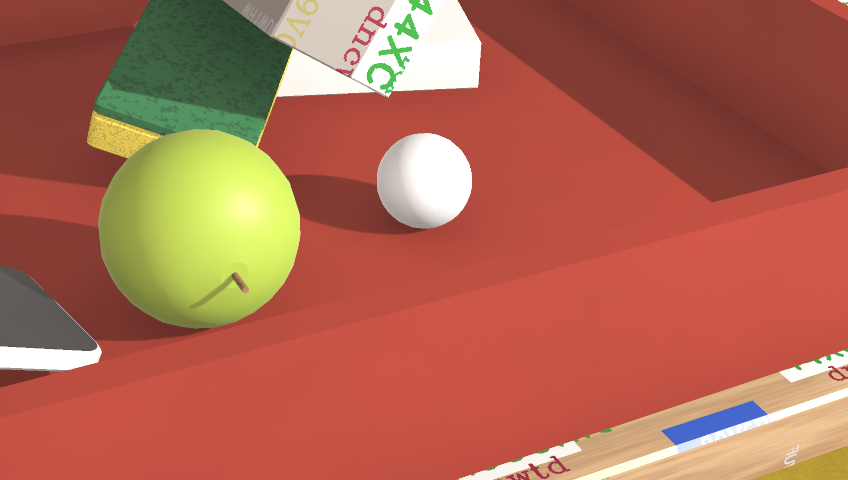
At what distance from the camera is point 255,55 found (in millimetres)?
624

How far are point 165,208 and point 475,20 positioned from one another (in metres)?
0.343

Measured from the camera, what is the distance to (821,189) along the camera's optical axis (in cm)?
48.0

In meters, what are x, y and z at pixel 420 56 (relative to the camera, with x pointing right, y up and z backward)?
(-0.002, 0.091, -0.685)

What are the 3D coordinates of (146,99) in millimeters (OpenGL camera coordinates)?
(-116, 59, -577)

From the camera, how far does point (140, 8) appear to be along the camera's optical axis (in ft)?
2.441

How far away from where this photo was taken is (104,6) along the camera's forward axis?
73.4cm

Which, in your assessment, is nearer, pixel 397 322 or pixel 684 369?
pixel 397 322

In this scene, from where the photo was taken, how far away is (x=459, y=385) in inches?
17.11

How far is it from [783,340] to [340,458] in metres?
0.179

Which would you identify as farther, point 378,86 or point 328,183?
point 328,183

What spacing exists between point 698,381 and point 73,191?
0.914ft

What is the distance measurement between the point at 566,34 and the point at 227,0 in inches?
9.83

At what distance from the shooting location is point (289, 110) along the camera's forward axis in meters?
0.670

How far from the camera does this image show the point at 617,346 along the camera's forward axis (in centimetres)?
46.2

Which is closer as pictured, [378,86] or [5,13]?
[378,86]

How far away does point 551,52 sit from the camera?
0.742m
